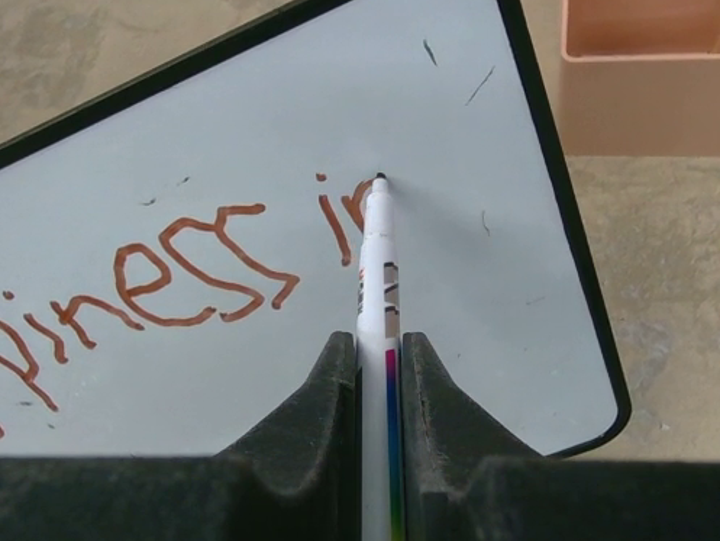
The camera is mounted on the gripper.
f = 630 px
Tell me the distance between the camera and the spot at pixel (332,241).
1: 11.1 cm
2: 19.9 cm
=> 2: 19.9 cm
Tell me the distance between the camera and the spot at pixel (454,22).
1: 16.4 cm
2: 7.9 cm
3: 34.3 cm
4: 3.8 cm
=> 1: 16.4 cm
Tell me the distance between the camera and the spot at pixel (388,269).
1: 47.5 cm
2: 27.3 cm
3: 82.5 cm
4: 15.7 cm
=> 4: 15.7 cm
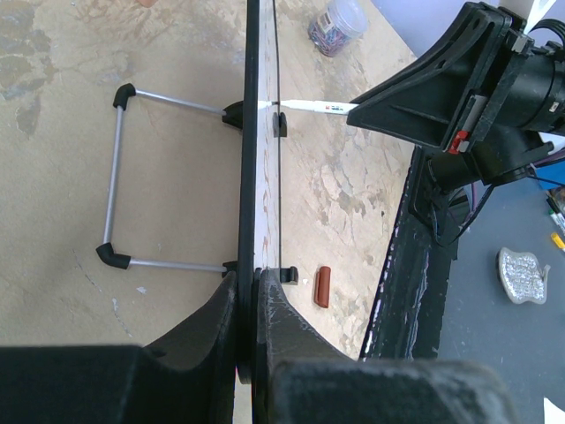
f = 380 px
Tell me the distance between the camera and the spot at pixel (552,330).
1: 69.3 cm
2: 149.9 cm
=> 1: 69.3 cm
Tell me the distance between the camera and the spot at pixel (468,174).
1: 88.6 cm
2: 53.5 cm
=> 2: 53.5 cm
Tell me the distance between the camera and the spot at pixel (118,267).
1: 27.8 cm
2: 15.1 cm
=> 1: 27.8 cm
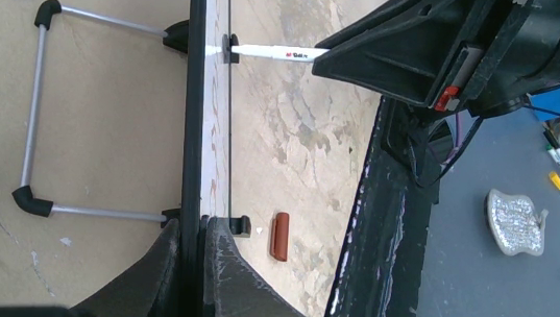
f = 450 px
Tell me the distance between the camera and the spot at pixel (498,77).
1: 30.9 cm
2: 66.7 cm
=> 1: 30.9 cm
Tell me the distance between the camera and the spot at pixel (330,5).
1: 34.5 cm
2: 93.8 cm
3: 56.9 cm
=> 3: 56.9 cm
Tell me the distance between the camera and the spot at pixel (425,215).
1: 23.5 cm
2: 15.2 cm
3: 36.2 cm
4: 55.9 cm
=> 4: 55.9 cm
